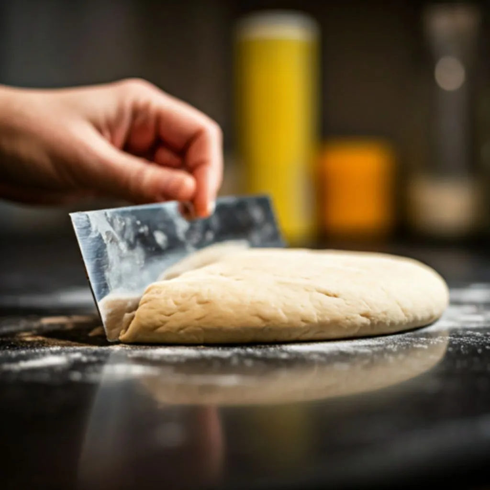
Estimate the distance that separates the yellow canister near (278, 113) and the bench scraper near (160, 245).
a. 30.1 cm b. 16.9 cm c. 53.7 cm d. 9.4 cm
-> c
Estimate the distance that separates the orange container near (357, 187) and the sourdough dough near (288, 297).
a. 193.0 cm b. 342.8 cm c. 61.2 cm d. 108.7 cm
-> c
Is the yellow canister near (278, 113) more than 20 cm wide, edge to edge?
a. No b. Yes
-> a
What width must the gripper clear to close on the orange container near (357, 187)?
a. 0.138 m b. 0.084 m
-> b
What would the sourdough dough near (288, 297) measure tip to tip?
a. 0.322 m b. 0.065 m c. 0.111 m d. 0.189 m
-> d
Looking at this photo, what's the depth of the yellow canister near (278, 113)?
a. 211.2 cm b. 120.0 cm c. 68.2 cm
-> b
